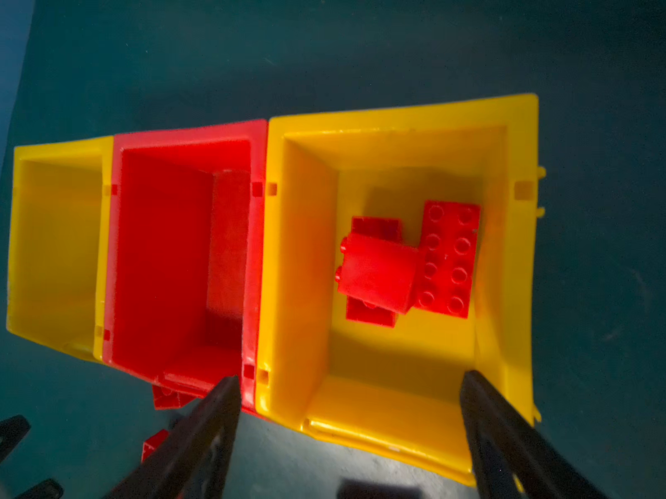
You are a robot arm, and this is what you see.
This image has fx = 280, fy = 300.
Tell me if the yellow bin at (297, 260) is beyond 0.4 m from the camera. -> no
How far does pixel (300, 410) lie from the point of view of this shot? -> The depth of pixel (300, 410) is 0.166 m.
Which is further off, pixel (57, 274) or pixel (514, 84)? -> Measured from the camera, the farther of pixel (57, 274) and pixel (514, 84) is pixel (57, 274).
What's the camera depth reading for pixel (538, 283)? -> From where the picture was taken, pixel (538, 283) is about 0.167 m away.
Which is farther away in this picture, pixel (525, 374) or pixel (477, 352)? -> Of the two, pixel (525, 374) and pixel (477, 352), the farther is pixel (477, 352).
